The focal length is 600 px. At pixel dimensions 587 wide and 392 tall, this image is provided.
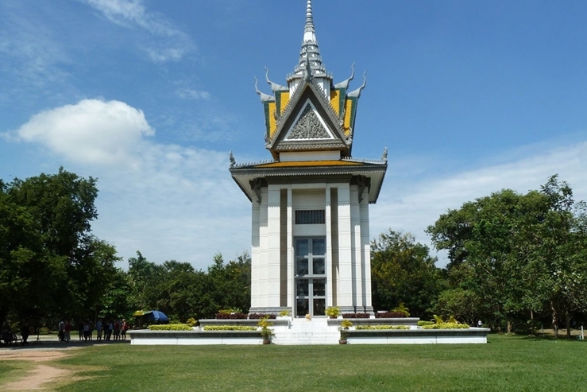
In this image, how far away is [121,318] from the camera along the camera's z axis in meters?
50.2

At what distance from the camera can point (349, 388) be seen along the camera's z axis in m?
11.1

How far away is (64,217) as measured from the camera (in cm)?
3210

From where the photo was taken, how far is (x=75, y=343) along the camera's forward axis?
1287 inches

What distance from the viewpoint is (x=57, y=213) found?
105 feet

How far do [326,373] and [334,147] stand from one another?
26.3 metres

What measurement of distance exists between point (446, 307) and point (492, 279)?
337 inches

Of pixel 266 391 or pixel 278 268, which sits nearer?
pixel 266 391

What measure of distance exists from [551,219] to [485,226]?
735 cm

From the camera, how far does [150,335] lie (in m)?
27.2

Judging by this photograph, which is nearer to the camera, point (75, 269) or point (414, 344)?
point (414, 344)

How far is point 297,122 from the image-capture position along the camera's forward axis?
3948 centimetres

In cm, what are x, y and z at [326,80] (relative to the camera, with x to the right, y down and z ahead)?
(230, -812, 4243)

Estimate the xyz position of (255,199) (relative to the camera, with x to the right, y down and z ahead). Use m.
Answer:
(-2.43, 0.25, 38.53)

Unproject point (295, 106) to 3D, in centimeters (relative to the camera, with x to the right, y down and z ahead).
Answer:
(11, -583, 3946)

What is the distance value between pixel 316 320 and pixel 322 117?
13.4m

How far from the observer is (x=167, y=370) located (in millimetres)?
14986

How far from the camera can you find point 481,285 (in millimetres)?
37290

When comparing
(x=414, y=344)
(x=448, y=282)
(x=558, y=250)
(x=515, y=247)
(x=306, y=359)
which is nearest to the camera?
(x=306, y=359)

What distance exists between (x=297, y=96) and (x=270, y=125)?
4100 millimetres

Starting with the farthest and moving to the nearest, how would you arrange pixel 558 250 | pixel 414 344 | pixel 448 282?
pixel 448 282
pixel 558 250
pixel 414 344

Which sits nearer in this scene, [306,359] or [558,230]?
[306,359]

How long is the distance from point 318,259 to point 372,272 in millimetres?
15497
